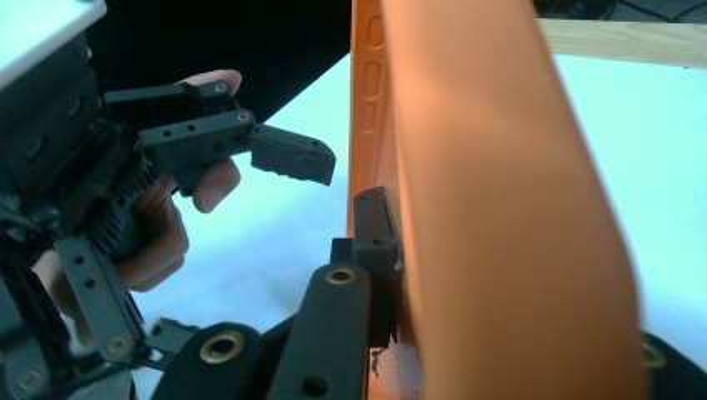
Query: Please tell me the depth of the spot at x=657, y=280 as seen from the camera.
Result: 8.2 in.
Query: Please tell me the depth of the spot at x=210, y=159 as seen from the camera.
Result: 6.5 in.
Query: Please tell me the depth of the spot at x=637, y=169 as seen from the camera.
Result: 10.1 in.
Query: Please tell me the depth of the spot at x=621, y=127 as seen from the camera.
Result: 11.2 in.
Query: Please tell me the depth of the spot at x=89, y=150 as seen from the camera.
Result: 5.6 in.
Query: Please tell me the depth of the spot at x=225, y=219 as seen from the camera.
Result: 15.9 in.
